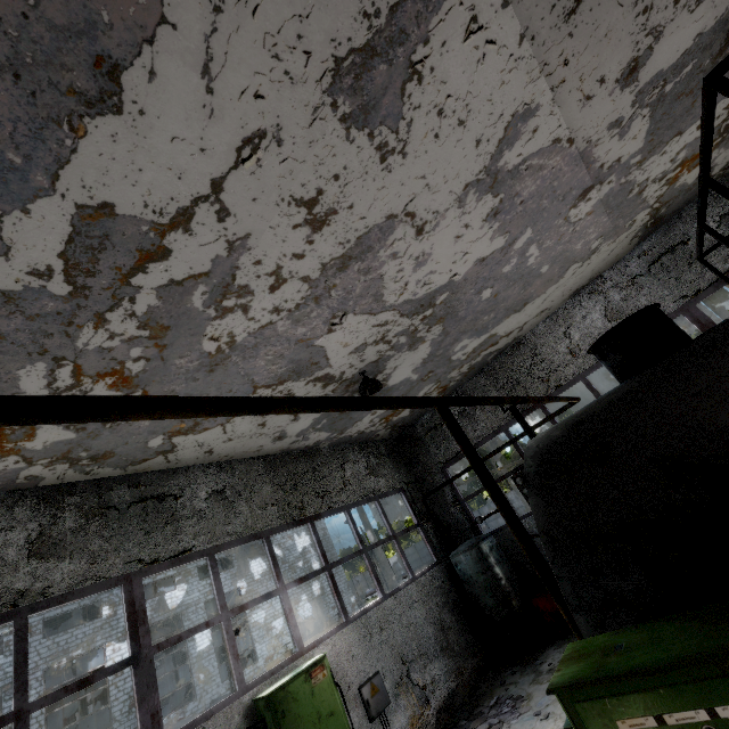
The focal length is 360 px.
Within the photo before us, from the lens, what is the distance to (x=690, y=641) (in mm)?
1651

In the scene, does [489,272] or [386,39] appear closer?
[386,39]

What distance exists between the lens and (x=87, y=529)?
6.28 meters

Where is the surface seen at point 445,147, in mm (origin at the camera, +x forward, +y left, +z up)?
(4340, -970, 2584)

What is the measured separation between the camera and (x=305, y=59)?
3.04 meters

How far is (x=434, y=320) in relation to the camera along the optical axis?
7703mm

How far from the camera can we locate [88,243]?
11.3ft

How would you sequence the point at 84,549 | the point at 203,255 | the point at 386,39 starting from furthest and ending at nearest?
the point at 84,549, the point at 203,255, the point at 386,39

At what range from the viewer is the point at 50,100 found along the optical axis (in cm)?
257

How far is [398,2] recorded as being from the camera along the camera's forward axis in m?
3.00

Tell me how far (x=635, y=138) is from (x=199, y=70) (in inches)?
253

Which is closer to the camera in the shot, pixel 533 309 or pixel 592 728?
pixel 592 728

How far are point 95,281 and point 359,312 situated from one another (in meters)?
3.68

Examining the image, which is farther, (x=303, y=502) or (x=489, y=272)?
(x=303, y=502)

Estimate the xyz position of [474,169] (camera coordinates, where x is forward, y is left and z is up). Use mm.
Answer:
(4809, -1450, 2577)

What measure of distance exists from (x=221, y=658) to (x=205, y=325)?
127 feet

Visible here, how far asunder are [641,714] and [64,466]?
7698mm

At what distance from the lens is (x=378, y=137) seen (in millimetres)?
3865

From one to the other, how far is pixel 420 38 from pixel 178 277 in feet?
11.1

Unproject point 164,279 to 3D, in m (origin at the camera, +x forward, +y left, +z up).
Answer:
(4.11, 2.25, 0.96)

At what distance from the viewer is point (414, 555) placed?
50594 mm

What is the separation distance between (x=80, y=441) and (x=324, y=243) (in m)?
4.96

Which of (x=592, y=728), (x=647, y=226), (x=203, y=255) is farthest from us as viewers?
(x=647, y=226)
